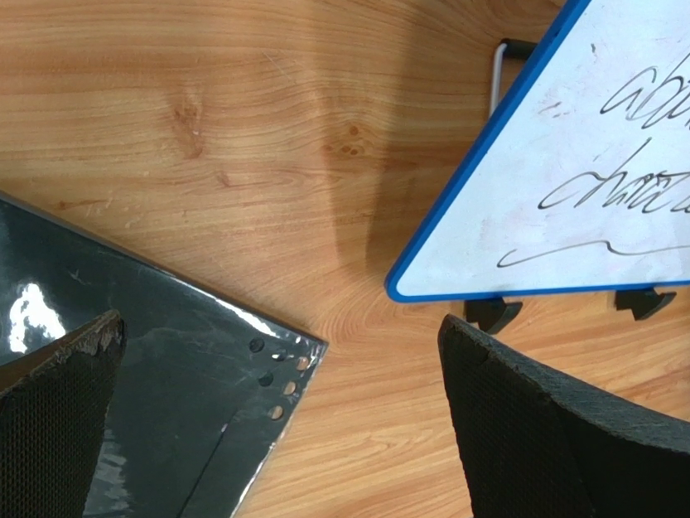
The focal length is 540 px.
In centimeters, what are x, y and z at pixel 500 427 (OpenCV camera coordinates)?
(3.0, 3.3, 11.0)

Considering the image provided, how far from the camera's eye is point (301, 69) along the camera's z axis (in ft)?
0.893

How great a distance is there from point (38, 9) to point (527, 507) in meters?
0.244

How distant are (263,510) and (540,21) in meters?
0.341

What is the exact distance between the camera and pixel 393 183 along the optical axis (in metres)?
0.314

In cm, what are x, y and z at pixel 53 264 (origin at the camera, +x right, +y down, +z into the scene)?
(-12.5, 0.3, 21.8)

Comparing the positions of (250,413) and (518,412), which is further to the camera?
(250,413)

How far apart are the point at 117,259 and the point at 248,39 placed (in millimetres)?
122

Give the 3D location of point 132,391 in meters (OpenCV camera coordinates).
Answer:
(-0.103, 0.064, 0.250)

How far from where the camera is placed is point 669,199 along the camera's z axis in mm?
320

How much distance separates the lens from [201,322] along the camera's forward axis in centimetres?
25.8

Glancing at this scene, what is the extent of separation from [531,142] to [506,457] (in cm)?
16.4

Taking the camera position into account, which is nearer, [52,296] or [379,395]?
[52,296]

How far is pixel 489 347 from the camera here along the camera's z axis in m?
0.121

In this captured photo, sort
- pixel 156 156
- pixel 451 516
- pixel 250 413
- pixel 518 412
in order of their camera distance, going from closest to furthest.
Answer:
pixel 518 412 → pixel 156 156 → pixel 250 413 → pixel 451 516

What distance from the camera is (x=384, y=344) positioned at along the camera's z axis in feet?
1.096

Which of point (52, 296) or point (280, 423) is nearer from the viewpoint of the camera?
point (52, 296)

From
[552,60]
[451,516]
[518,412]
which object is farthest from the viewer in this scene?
[451,516]

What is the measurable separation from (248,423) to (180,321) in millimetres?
69

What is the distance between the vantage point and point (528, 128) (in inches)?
9.06

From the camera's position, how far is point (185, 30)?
240mm

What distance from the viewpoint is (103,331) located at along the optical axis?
0.413 feet

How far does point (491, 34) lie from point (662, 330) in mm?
299
